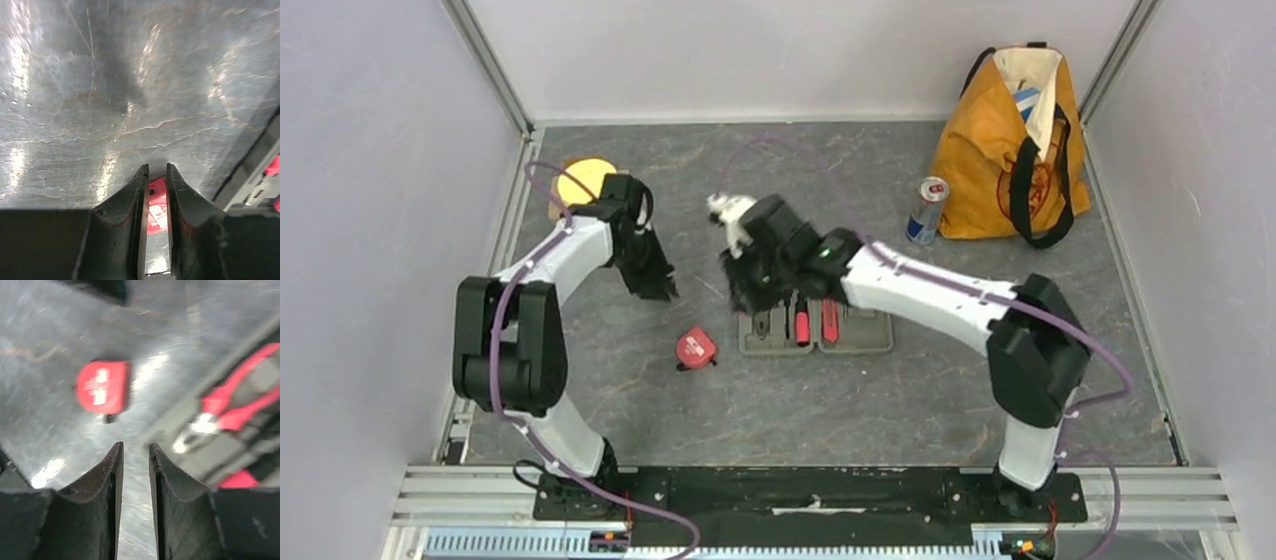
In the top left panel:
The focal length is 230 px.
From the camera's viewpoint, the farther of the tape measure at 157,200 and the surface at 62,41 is the tape measure at 157,200.
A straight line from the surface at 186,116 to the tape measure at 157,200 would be 8.2 cm long.
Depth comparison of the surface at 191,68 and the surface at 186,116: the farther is the surface at 186,116.
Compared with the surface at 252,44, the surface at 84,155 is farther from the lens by 3.2 cm.
